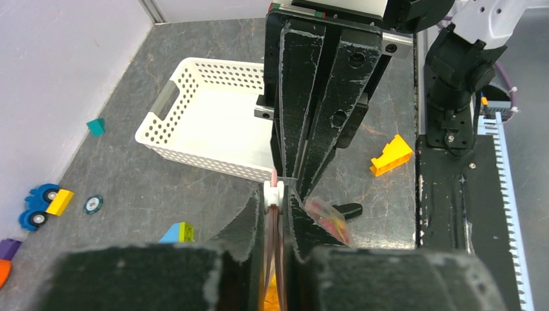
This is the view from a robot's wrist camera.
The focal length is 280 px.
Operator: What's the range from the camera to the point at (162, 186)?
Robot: roughly 535 mm
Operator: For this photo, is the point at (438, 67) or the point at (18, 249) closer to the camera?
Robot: the point at (438, 67)
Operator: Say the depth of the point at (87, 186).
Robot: roughly 572 mm
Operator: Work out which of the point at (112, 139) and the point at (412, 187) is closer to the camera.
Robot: the point at (412, 187)
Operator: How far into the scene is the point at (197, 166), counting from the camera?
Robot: roughly 540 mm
